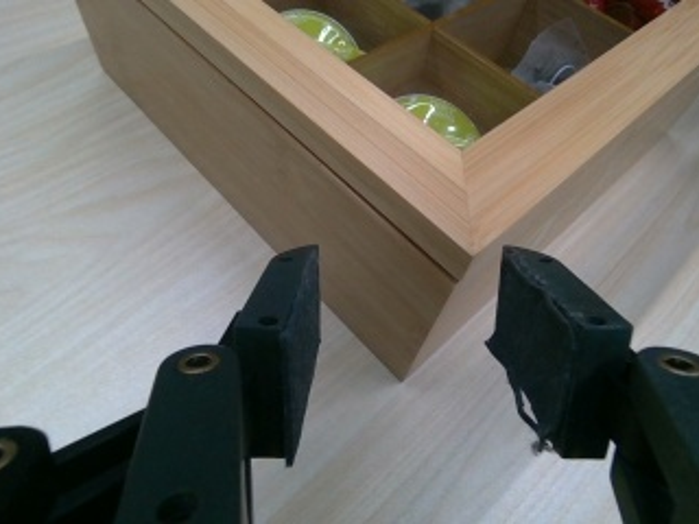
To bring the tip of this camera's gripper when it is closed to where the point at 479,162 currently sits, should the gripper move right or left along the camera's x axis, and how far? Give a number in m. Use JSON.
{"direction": "right", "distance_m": 0.018}

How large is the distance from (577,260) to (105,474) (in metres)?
0.206

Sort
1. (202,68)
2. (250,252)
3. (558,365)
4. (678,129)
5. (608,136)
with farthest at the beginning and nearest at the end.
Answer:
(678,129) > (250,252) > (202,68) > (608,136) > (558,365)

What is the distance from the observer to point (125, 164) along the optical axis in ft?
0.738

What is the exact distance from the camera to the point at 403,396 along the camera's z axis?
17.5 cm

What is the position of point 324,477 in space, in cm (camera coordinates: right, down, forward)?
(-0.8, 7.2, 15.9)

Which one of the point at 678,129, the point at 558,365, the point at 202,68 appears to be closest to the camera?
the point at 558,365

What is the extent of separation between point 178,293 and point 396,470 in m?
0.107

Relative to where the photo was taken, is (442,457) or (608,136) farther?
(442,457)

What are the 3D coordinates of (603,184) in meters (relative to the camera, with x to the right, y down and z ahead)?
(0.112, -0.034, 0.203)

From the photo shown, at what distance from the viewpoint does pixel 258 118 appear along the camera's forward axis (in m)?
0.148

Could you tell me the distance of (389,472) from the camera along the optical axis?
0.527 feet

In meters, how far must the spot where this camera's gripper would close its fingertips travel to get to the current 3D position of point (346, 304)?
0.067

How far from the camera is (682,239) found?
22.7 cm

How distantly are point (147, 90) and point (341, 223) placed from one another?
0.443 feet

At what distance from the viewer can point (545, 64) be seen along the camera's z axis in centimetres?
20.4

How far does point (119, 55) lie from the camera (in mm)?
221

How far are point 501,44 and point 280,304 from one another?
0.190m

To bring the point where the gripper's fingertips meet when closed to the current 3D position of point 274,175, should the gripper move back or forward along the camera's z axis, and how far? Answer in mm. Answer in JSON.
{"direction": "forward", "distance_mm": 49}

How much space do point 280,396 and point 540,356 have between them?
1.80 inches

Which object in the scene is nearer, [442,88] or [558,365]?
[558,365]

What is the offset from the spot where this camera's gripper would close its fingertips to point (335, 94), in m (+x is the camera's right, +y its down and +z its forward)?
(-0.019, -0.053, 0.019)

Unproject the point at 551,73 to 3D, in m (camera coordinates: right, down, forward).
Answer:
(0.087, -0.081, 0.199)

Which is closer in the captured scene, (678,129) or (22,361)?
(22,361)

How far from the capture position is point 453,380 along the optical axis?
180 millimetres

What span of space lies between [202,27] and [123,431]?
4.86 inches

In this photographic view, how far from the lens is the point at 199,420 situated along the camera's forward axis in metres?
0.059
